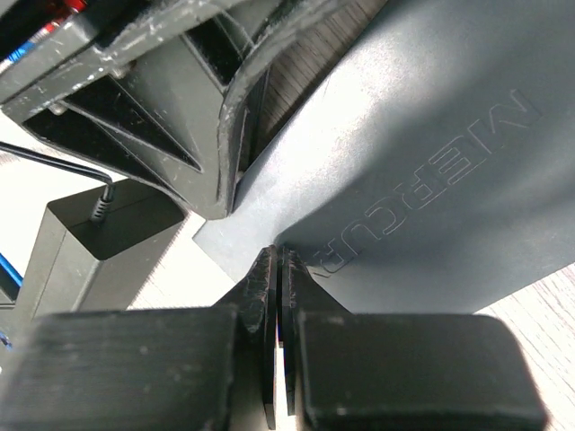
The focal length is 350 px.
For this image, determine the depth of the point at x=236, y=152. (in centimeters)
11.4 cm
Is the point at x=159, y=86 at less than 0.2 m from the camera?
Yep
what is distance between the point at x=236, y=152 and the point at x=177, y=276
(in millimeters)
133 mm
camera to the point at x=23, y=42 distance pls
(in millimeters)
87 mm
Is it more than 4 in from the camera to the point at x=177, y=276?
Yep
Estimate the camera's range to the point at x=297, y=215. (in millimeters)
141 mm
